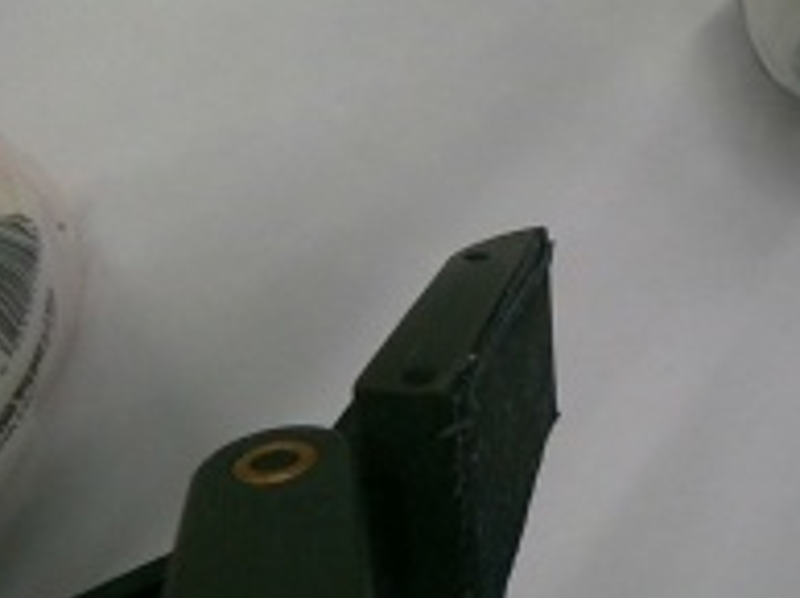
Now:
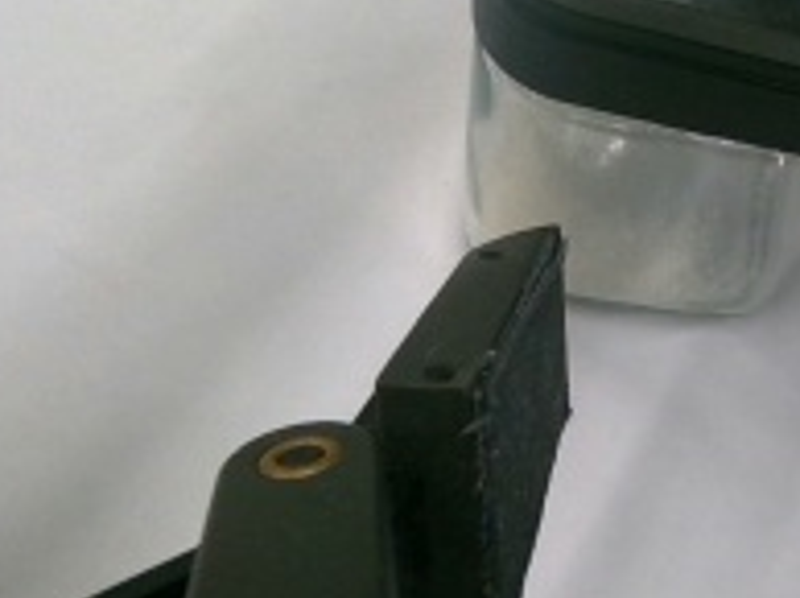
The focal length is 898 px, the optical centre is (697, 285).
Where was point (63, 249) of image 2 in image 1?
[326, 123]
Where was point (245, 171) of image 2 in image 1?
[474, 73]
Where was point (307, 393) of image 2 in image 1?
hidden
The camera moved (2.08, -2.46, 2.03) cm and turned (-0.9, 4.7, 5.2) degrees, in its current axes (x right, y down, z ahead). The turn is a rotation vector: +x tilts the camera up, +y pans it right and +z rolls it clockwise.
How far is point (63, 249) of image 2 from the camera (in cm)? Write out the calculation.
In image 1: (326, 123)
Lens distortion: small
Without the rotation = (326, 123) rotated by (0.9, -4.7, -5.2) degrees = (221, 141)
Disparity in x = 221 - 63 = 158 px
Pixels from centre = 221 - 697 = -476 px
Depth = (focal length · move right - pixels from centre · move ahead) / disparity = (898 · 2.08 - (-476) · 2.03) / 158 = (1867.84 - (-966.28)) / 158 = 2834.12 / 158 = 17.9 cm
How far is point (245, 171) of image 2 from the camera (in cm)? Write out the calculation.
In image 1: (474, 73)
Lens distortion: small
Without the rotation = (474, 73) rotated by (0.9, -4.7, -5.2) degrees = (373, 78)
Disparity in x = 373 - 245 = 128 px
Pixels from centre = 373 - 697 = -324 px
Depth = (focal length · move right - pixels from centre · move ahead) / disparity = (898 · 2.08 - (-324) · 2.03) / 128 = (1867.84 - (-657.72)) / 128 = 2525.56 / 128 = 19.7 cm
